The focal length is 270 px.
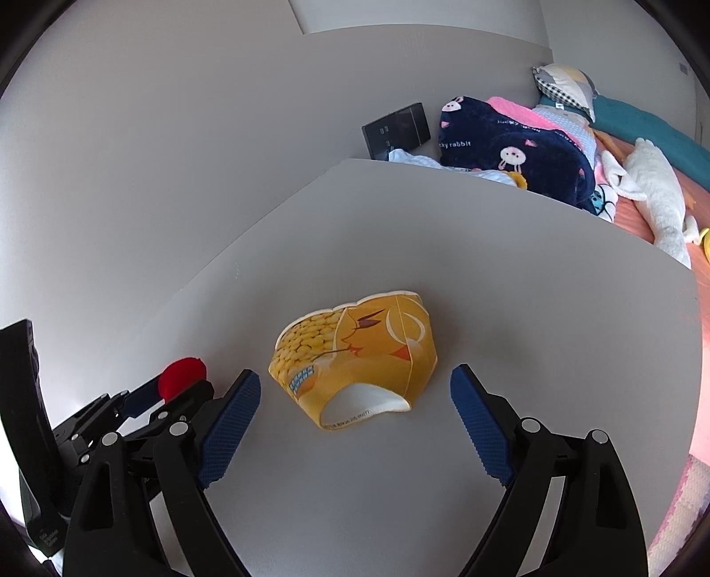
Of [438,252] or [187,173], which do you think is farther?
[187,173]

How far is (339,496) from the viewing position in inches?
4.60

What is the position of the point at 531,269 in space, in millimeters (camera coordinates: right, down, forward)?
(129, -22, 169)

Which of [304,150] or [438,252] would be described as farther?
[304,150]

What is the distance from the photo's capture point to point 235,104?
0.783ft

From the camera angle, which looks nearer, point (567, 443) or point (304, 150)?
point (567, 443)

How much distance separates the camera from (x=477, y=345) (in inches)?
5.90

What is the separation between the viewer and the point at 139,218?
0.730ft

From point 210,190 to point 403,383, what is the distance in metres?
0.30

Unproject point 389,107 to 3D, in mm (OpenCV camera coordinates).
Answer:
(60, -337, 392)

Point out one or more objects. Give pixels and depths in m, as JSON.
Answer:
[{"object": "grey table", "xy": [488, 249], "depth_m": 0.193}, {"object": "navy rabbit blanket", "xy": [502, 142], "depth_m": 0.350}, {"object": "dark box", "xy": [397, 129], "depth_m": 0.417}, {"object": "crushed yellow paper snack cup", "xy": [355, 360], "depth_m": 0.117}]

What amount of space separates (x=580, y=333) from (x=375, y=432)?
141mm

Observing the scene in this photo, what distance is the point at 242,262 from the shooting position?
0.930 ft

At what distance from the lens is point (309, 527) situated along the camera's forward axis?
107 mm

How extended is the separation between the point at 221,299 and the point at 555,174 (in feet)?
1.58

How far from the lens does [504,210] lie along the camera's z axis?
0.708 feet

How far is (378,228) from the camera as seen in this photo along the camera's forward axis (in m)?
0.25

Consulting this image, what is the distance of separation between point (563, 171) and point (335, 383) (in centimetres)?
44.2
